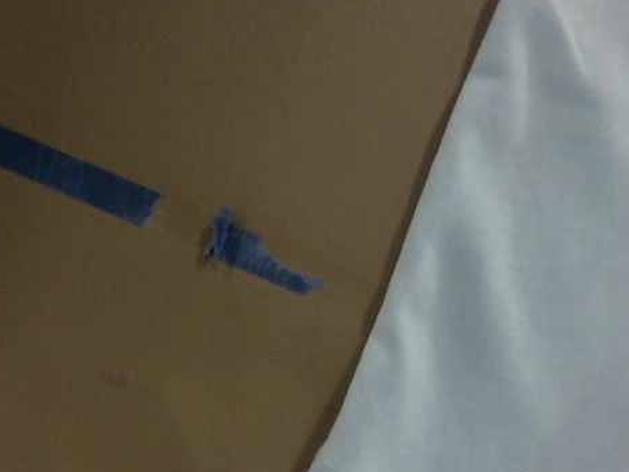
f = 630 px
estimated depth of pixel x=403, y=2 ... 18 centimetres.
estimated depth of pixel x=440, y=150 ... 18 centimetres.
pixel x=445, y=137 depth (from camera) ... 18 centimetres.
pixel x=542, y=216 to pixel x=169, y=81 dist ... 11 centimetres.
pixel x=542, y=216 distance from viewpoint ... 18 centimetres.
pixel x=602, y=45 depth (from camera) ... 18 centimetres.
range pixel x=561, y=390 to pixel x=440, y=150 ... 7 centimetres.
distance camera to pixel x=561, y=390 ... 17 centimetres.
